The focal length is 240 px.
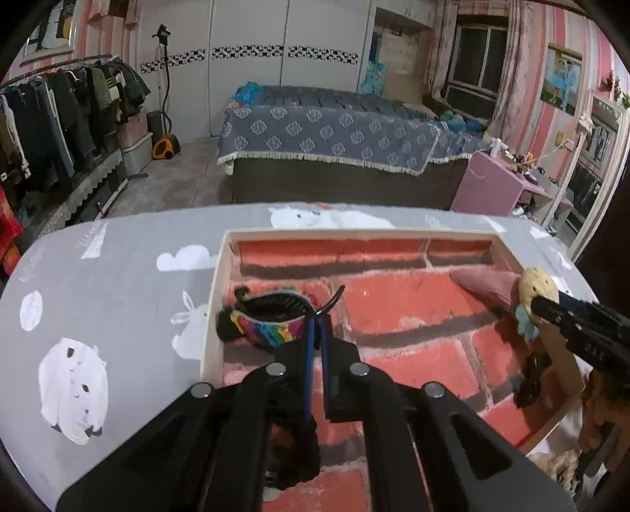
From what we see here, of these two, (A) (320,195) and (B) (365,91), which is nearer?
(A) (320,195)

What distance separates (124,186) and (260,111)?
5.540 feet

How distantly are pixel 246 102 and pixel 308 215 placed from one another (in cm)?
212.9

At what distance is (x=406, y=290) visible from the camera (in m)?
0.22

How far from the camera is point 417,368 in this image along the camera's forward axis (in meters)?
0.16

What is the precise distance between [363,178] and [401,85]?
242.9 cm

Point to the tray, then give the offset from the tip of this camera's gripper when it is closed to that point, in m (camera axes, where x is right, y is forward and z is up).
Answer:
[214, 299], offset (-0.071, 0.030, 0.006)

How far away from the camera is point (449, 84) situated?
90.55 inches

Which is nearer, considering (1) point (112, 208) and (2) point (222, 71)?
(1) point (112, 208)

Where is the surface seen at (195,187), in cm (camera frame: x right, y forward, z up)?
(-99.9, 177.9, 58.9)

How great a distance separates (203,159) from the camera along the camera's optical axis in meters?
2.22

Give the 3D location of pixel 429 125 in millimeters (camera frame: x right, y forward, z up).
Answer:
(728, 1256, 850)

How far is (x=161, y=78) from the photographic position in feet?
6.12

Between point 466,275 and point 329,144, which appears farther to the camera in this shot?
point 329,144

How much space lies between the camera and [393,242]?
0.808ft

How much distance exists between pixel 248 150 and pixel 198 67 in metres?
2.25

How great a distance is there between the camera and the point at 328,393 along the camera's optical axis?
0.235ft

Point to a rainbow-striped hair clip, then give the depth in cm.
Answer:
[272,321], 14.8 cm

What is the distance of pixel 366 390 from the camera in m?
0.07
